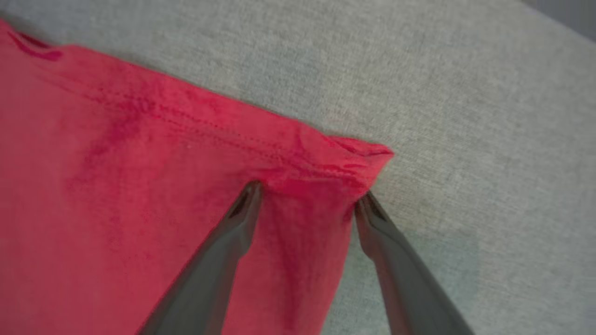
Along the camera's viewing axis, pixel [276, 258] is 10 centimeters out.
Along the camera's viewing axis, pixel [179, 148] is 9 centimeters out.
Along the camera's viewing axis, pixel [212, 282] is 6 centimeters out.
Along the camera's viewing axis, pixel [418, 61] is 9 centimeters out.
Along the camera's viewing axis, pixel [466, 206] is 10 centimeters out.
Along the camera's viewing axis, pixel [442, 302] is 6 centimeters out.
